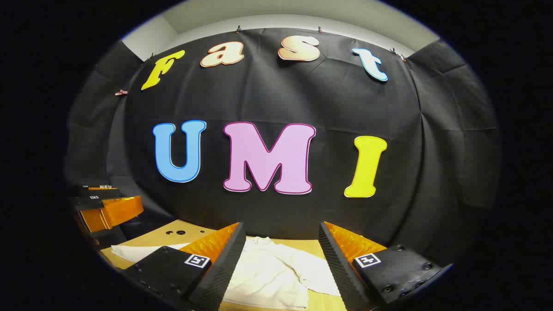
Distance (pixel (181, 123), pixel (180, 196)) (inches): 15.7
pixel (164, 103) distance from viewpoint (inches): 20.3
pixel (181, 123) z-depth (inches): 22.0
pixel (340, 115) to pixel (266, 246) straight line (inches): 28.9
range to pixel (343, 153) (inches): 22.1
